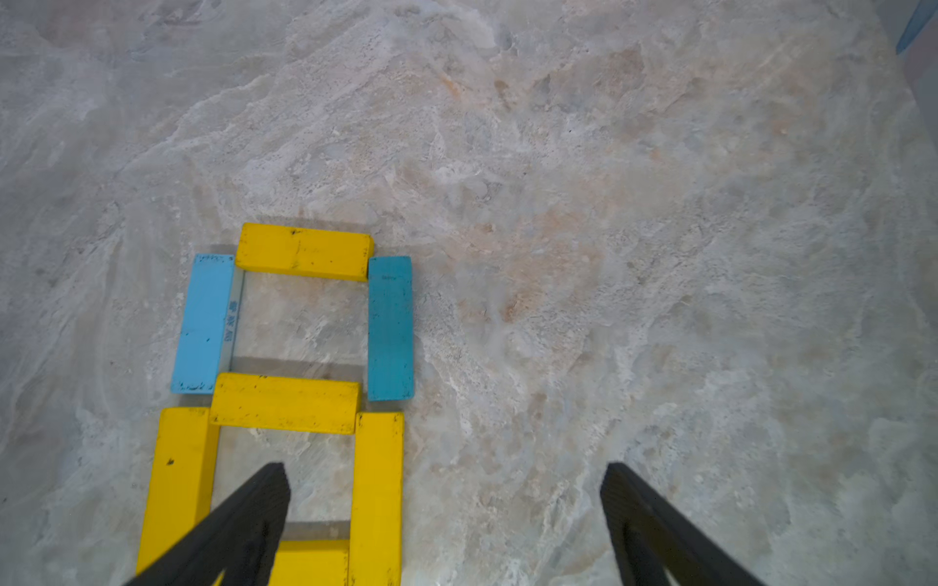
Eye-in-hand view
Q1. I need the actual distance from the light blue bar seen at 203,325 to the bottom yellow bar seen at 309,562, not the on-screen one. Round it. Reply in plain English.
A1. Looks like 15 cm.

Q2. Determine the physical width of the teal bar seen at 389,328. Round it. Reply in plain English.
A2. Around 3 cm across.

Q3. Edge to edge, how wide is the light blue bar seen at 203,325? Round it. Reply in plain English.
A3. Maybe 3 cm.

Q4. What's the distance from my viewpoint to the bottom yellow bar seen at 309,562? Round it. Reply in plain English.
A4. Around 19 cm.

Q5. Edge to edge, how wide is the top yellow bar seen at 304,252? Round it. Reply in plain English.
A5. Best guess: 3 cm.

